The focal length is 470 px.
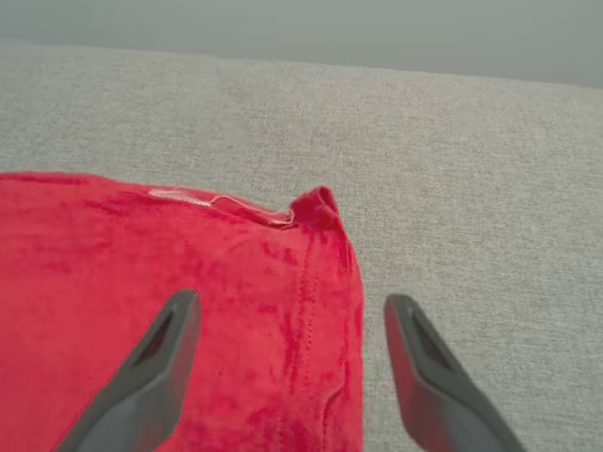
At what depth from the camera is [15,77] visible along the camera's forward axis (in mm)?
272

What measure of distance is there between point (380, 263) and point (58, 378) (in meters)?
0.13

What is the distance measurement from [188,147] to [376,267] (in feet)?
0.37

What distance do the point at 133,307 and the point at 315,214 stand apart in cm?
8.5

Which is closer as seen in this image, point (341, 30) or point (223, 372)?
point (223, 372)

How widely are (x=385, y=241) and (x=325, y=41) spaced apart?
12.06 inches

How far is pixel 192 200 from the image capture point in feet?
0.66

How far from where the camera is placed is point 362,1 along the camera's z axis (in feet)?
1.38

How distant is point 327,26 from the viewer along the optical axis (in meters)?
0.44

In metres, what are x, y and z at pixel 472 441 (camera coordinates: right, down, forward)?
(0.026, 0.033, 0.070)

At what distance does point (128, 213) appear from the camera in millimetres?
194

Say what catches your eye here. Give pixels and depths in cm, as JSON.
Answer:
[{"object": "hem", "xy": [347, 378], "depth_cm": 15.5}]

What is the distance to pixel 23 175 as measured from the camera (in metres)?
0.20

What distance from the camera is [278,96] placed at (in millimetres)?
271

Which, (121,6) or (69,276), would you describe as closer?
(69,276)

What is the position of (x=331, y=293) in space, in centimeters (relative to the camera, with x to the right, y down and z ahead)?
(1.1, 2.6, 17.6)

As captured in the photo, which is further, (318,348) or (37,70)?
(37,70)

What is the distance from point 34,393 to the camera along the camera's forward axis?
0.14 meters
